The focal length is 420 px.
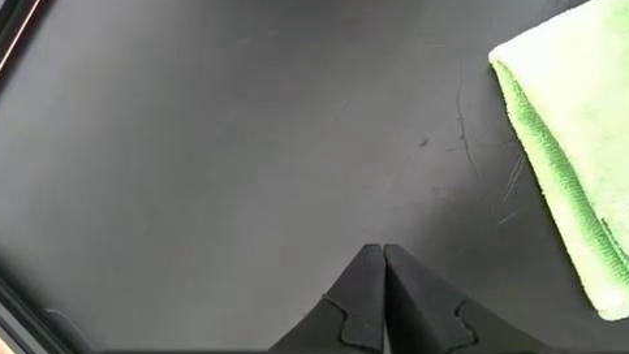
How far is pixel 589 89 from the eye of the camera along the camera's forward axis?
0.720 ft

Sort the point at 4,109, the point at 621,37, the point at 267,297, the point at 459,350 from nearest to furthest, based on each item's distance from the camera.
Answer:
the point at 459,350
the point at 621,37
the point at 267,297
the point at 4,109

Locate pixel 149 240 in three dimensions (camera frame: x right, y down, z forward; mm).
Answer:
(-116, 45, 303)

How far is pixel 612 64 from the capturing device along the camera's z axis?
0.217m

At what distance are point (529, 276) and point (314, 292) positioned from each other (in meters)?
0.127

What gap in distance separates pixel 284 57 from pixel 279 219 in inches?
4.16

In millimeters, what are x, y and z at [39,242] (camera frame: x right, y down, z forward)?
(-209, 50, 332)

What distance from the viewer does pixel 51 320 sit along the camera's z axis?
1.061 ft

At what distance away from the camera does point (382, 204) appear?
0.834 feet

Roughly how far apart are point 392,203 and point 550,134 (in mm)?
97

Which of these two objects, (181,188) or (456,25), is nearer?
(456,25)

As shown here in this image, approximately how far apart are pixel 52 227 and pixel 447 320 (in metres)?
0.344

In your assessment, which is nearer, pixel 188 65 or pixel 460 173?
pixel 460 173

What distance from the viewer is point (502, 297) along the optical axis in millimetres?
229

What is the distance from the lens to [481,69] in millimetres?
242

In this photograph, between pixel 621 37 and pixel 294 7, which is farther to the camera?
pixel 294 7

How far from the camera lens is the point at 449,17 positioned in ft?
0.822

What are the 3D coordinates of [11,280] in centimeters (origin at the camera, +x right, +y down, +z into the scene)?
(-23.4, 8.1, 33.8)

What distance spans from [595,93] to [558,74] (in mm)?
22

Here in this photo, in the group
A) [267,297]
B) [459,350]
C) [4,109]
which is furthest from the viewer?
[4,109]

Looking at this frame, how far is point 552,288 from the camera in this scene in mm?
221

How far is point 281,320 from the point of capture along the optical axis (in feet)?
0.881

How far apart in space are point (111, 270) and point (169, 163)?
90mm
